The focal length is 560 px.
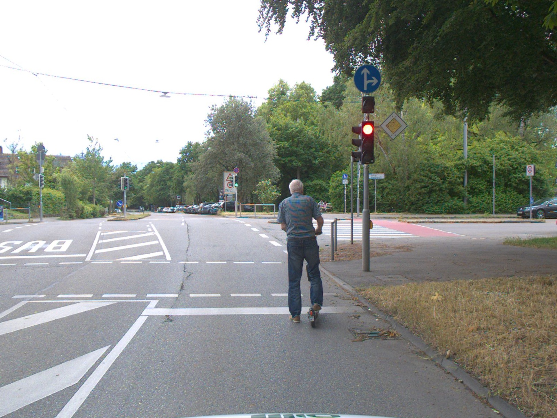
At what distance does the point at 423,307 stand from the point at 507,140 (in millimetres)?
42722

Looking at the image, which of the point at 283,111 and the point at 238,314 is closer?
the point at 238,314

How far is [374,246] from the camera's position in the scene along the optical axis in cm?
1861

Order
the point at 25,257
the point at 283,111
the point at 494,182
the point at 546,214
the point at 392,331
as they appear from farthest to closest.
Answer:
the point at 283,111, the point at 494,182, the point at 546,214, the point at 25,257, the point at 392,331

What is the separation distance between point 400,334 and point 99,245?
1392 cm

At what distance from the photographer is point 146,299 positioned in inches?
350

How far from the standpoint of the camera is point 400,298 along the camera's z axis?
25.8 feet

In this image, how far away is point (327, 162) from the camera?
6271 centimetres

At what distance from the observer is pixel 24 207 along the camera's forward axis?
1831 inches

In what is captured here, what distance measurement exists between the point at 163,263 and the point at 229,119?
39.1 metres

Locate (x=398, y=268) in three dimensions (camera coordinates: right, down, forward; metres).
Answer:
(2.65, 1.26, 12.56)

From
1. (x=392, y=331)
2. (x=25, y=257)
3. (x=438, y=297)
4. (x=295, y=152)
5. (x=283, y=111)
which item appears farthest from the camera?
(x=283, y=111)

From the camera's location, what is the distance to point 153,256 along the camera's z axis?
15113 mm

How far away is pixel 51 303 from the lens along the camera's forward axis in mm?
8342

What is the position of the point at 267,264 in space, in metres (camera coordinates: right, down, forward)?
(-0.26, 1.31, 13.82)

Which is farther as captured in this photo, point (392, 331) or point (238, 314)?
point (238, 314)

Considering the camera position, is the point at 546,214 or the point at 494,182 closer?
the point at 546,214

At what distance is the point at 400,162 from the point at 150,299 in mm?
39063

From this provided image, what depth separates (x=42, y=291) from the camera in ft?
31.2

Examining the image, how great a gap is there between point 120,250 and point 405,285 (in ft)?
33.7

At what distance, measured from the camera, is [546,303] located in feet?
21.8

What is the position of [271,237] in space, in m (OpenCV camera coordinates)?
(-0.28, 1.06, 22.03)

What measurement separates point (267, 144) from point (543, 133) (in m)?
24.1
